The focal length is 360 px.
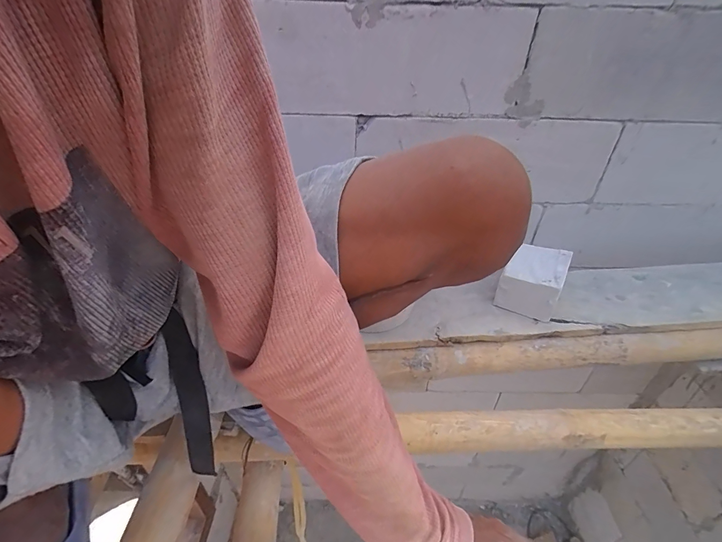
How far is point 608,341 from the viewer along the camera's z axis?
2.076 feet

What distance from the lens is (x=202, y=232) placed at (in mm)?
190

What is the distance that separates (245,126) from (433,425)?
0.51 metres

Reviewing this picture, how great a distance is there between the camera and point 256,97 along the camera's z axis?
7.02 inches

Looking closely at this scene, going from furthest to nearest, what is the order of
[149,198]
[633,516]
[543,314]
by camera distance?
[633,516] > [543,314] > [149,198]

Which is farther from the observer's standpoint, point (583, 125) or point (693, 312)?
point (583, 125)

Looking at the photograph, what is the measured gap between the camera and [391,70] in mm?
771

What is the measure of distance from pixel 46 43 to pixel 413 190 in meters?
0.20

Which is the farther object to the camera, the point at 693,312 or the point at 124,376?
the point at 693,312

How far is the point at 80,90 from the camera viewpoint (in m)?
0.15

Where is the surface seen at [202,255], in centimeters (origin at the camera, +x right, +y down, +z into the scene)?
(-8.8, -0.9, 20.1)

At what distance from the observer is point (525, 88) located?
0.73 m

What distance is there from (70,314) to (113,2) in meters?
0.17

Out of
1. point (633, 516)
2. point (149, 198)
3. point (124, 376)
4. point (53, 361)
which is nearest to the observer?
point (149, 198)

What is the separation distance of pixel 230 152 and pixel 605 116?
2.773 feet

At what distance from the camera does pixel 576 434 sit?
22.05 inches

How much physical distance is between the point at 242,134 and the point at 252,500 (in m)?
0.53

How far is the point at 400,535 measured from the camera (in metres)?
0.30

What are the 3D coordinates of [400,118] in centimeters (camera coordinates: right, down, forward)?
(8.6, -32.9, 78.5)

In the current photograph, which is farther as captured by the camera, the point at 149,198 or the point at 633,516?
the point at 633,516

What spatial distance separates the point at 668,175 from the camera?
0.84 m

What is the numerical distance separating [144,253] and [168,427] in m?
0.38

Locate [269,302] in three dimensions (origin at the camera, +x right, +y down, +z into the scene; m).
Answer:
(-0.058, 0.020, 0.231)
